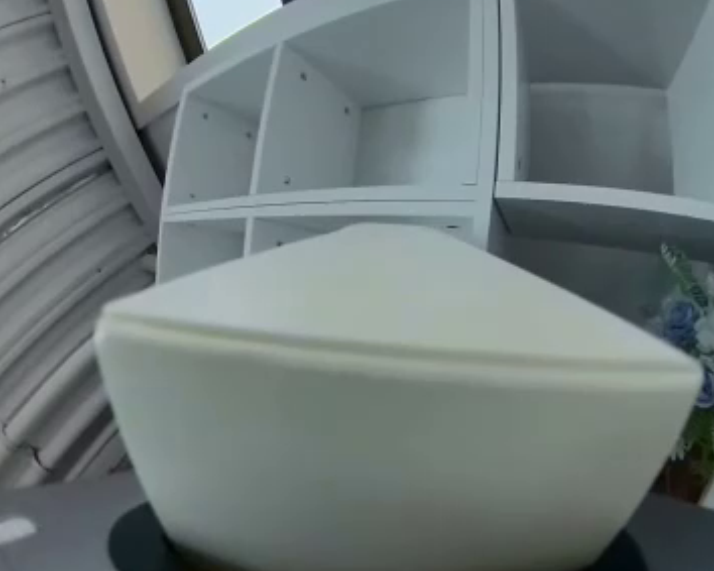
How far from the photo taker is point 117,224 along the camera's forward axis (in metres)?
1.260

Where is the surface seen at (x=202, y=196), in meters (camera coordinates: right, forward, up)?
(-0.340, 0.627, 0.198)

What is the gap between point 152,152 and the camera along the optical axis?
3.893 ft

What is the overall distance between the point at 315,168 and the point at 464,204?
0.314 m

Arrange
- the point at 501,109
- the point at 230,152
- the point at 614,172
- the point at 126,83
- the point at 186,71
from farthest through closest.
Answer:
the point at 126,83 > the point at 186,71 > the point at 230,152 > the point at 614,172 > the point at 501,109

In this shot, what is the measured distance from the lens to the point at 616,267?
51.5 cm

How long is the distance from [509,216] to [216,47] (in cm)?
90.5

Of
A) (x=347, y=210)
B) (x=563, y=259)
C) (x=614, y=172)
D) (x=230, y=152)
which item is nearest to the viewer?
(x=347, y=210)

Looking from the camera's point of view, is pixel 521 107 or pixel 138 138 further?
pixel 138 138

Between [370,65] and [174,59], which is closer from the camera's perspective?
[370,65]

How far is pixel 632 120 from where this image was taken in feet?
1.177

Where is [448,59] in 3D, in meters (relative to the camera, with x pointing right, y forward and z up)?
(0.136, 0.398, 0.348)

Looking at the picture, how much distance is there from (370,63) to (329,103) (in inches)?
4.05

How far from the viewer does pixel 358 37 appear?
0.377 metres

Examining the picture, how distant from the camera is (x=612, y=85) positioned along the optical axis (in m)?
0.350

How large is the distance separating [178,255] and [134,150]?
91.7cm

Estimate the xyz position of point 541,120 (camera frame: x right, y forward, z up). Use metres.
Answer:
(0.317, 0.446, 0.294)

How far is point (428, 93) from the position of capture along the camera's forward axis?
0.507 m

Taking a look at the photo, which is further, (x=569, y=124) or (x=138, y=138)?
(x=138, y=138)

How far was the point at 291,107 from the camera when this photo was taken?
434 mm

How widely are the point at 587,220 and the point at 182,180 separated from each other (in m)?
0.697

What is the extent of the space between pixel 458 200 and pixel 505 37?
0.183 metres

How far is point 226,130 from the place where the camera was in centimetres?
64.7
